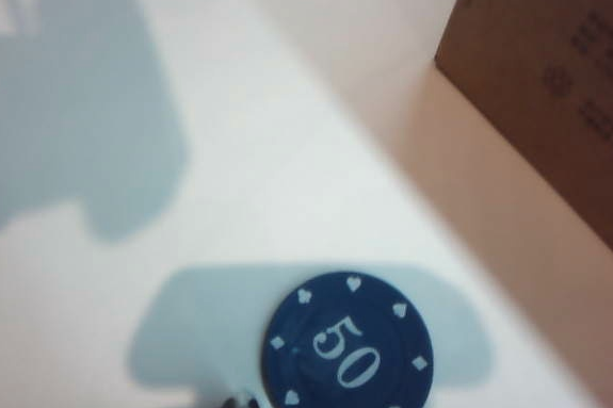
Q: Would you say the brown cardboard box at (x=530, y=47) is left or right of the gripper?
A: Right
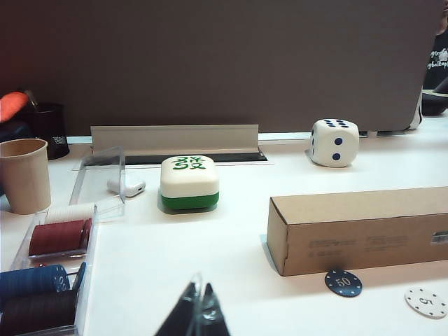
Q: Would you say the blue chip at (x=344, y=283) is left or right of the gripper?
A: Right
